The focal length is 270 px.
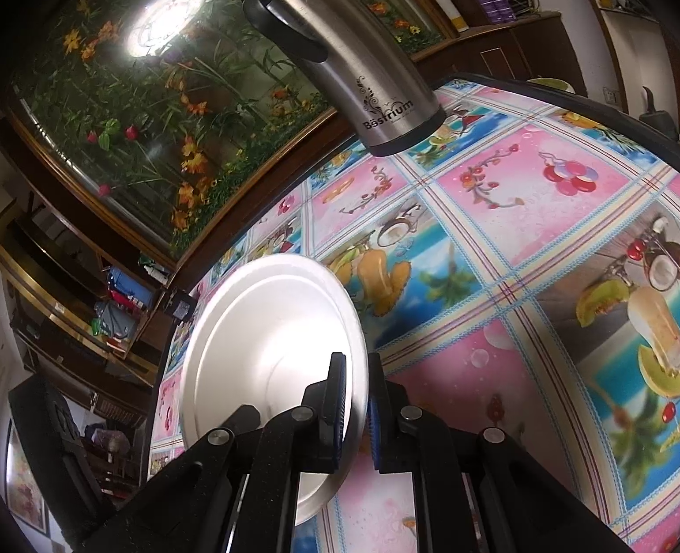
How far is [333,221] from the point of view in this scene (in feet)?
0.994

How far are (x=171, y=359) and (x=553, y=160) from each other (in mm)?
651

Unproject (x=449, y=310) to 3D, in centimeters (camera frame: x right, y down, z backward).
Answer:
(6.4, 1.9, -14.8)

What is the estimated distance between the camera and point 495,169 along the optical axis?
0.185 meters

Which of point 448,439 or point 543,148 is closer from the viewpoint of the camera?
point 448,439

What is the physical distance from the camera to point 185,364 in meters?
0.163

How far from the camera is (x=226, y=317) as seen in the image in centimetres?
17.4

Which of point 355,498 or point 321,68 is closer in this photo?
point 355,498

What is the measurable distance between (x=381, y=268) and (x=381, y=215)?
0.212 feet

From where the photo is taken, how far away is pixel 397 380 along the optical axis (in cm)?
14.4

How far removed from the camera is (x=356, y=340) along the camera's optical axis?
9.9 cm

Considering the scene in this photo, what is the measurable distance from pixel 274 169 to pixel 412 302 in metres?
1.042

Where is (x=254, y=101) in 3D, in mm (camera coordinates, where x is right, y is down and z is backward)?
(-364, -738, -931)

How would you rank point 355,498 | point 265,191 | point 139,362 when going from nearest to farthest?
point 355,498
point 265,191
point 139,362

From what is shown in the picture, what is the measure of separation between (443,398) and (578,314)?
0.082 metres

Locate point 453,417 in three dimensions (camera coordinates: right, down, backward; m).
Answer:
(0.055, 0.068, -0.110)

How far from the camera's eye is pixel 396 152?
0.306 metres

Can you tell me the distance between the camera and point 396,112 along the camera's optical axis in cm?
26.5

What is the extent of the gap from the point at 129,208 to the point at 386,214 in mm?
1487

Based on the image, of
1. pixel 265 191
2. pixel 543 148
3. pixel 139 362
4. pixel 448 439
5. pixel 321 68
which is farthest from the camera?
pixel 139 362

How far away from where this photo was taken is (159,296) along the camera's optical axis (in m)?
1.295

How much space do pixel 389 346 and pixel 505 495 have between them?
12.3 centimetres
